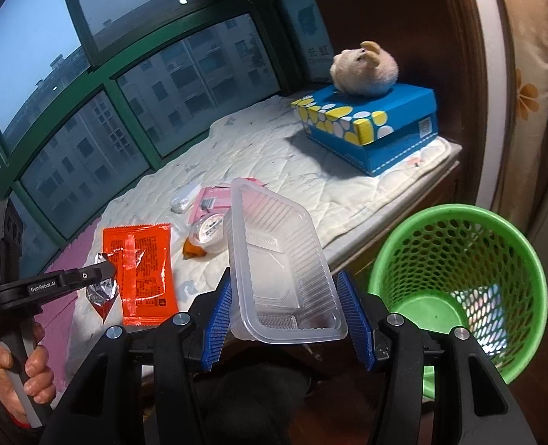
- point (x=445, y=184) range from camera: 12.3 in
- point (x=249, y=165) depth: 19.1 in
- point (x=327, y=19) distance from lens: 13.6 in
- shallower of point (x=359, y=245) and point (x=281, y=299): Point (x=281, y=299)
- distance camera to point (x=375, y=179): 11.7 in
